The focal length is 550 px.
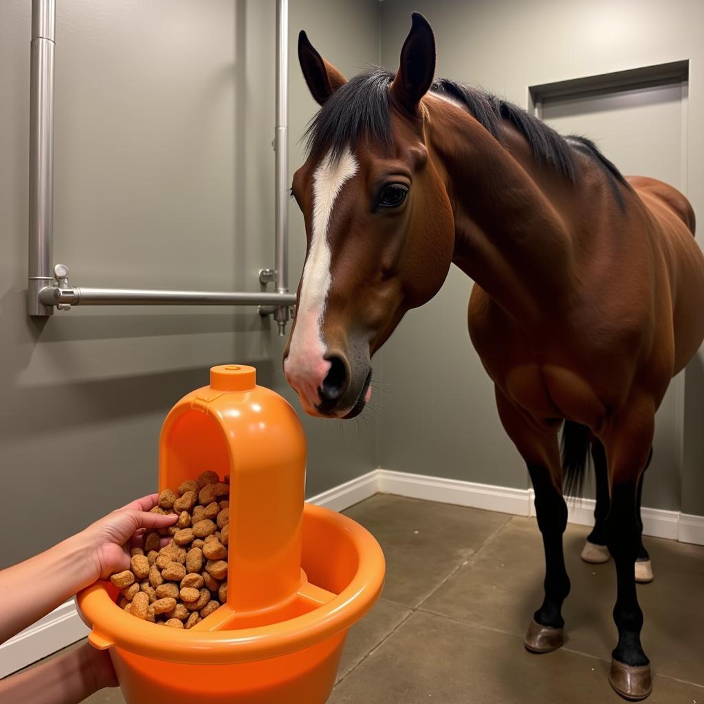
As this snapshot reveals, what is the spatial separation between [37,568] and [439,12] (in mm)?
2452

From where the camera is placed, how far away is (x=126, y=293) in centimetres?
125

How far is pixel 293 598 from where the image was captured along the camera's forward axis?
660 millimetres

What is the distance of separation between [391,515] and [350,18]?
1.98 metres

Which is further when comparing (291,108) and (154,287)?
(291,108)

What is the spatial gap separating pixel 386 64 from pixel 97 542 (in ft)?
7.64

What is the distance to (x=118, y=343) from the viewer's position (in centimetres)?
137

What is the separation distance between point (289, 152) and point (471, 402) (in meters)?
1.19

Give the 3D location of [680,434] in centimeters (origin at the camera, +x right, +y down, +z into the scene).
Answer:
(117, 29, 195)

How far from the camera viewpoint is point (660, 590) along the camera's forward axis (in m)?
1.55

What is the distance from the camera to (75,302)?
3.81ft

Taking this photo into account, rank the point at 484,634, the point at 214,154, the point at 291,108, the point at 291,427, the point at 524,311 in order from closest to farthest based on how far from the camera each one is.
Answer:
the point at 291,427 → the point at 524,311 → the point at 484,634 → the point at 214,154 → the point at 291,108

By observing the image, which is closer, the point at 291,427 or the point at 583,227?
the point at 291,427

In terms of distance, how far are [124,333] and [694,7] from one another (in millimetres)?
2067

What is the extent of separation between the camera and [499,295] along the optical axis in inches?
42.2

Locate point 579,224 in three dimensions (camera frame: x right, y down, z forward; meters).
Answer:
(0.45, -0.25, 1.10)

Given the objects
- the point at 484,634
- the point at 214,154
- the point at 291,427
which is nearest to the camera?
the point at 291,427

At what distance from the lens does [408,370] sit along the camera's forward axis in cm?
239

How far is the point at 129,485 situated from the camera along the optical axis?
1404mm

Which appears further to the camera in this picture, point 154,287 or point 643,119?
point 643,119

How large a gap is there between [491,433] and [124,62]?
1757mm

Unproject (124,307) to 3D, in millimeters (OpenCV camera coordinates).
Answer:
(-573, -111, 1379)

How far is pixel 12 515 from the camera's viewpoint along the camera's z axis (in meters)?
1.16
